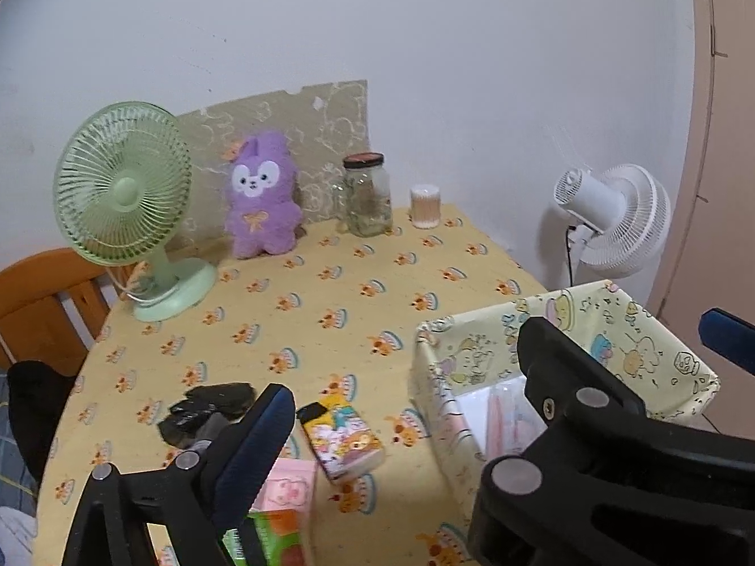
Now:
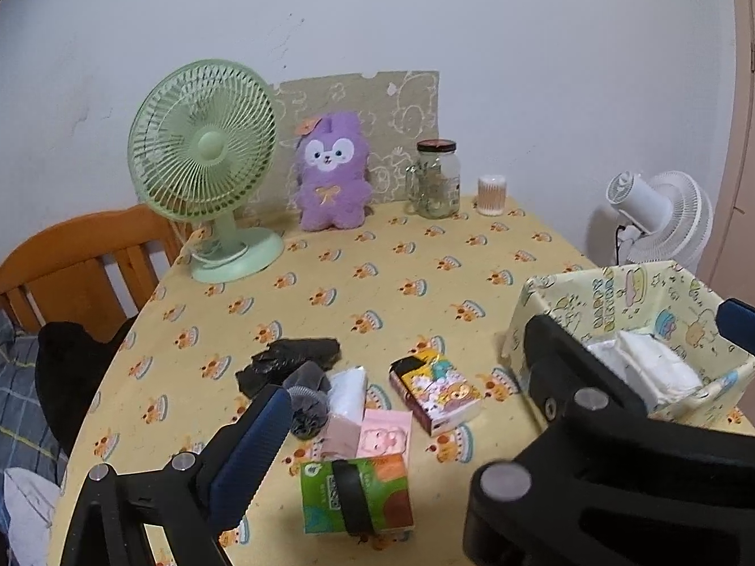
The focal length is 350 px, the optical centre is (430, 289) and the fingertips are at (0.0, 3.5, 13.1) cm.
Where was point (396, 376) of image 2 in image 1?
[300, 424]
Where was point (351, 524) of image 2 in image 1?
out of view
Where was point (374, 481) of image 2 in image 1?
[271, 535]
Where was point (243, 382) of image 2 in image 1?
[165, 432]
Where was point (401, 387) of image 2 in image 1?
[305, 435]
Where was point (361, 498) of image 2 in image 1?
[260, 551]
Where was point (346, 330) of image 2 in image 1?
[264, 370]
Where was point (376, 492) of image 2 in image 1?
[273, 545]
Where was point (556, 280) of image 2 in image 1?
[454, 322]
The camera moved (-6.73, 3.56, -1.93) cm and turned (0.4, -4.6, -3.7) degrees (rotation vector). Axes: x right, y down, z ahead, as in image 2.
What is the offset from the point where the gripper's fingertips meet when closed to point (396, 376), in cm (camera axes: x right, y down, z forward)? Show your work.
Same point in image 1: (300, 424)
Lens distortion: too large to triangulate
Depth by eye ≈ 29.4 cm
Right of the camera ≈ -2.9 cm
Down from the camera ≈ 7.5 cm
From the fingertips = (right, down, depth) − fingertips = (-2.9, 7.5, 29.4) − (0.0, 3.5, 13.1) = (-2.9, 4.0, 16.3) cm
Is that point where the fingertips would close? no
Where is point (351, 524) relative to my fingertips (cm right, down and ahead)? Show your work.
Same point in image 1: out of view, so can't triangulate
Depth by eye ≈ 17.9 cm
Right of the camera ≈ -4.9 cm
Down from the camera ≈ 14.7 cm
From the fingertips = (right, down, depth) − fingertips = (-4.9, 14.7, 17.9) − (0.0, 3.5, 13.1) = (-4.9, 11.2, 4.8) cm
Is that point where the fingertips would close? no
